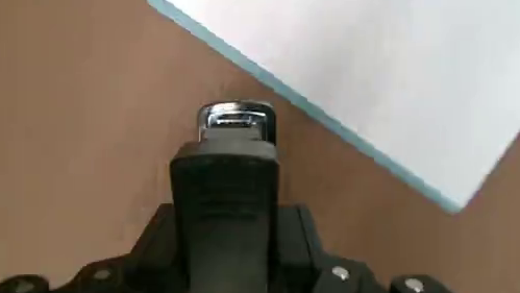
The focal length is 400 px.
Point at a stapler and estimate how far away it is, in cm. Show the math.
Location: (225, 205)
Edges: (175, 220), (275, 220)
Span in pixels = 275 − 175 = 100 px
True span ≈ 2.9 cm
Distance from the camera = focal length × true span ÷ span in pixels = 400 × 2.9 ÷ 100 = 11.6 cm
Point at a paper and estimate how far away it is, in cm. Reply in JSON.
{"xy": [392, 19], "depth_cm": 31.4}
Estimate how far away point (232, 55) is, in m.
0.309
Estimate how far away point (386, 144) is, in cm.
32.5
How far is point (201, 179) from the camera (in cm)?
11.3
